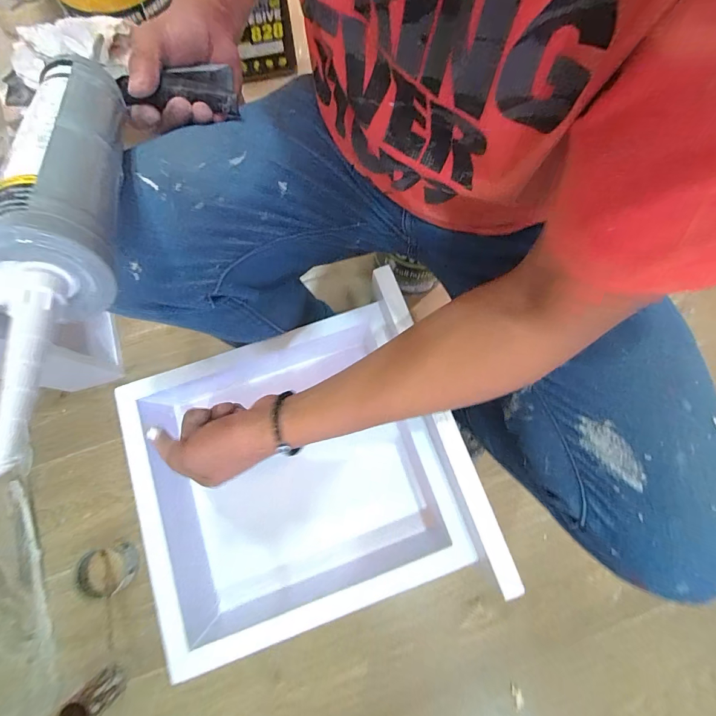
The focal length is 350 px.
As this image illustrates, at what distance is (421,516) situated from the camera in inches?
17.69

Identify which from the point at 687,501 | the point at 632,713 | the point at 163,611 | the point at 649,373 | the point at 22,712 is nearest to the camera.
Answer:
the point at 687,501

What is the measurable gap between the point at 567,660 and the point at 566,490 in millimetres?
570

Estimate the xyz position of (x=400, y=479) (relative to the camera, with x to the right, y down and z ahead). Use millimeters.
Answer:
(55, 160, 460)

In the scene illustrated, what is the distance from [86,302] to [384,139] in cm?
22.4

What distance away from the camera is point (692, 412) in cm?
26.2

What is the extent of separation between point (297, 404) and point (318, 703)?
59.3 centimetres

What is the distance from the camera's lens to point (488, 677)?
0.593 m

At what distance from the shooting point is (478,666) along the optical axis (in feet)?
1.952

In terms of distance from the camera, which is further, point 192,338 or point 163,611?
point 192,338

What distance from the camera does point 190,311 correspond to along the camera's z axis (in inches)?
12.43

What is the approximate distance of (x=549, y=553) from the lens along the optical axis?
2.171 feet

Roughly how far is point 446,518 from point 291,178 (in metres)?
0.372

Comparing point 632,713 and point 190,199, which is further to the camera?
point 632,713

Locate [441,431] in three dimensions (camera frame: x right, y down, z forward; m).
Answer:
(0.084, 0.074, 0.353)

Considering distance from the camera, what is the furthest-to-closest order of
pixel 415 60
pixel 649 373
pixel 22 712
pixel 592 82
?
pixel 22 712 > pixel 649 373 > pixel 415 60 > pixel 592 82

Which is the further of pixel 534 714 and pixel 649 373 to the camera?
pixel 534 714

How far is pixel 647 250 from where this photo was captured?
0.560ft

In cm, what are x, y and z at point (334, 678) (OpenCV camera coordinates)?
(-3.9, 54.1, 59.3)

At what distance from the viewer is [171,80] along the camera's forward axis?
11.78 inches

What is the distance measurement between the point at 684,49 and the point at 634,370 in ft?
0.756

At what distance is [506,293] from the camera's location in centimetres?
25.5

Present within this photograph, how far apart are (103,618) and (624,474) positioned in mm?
795
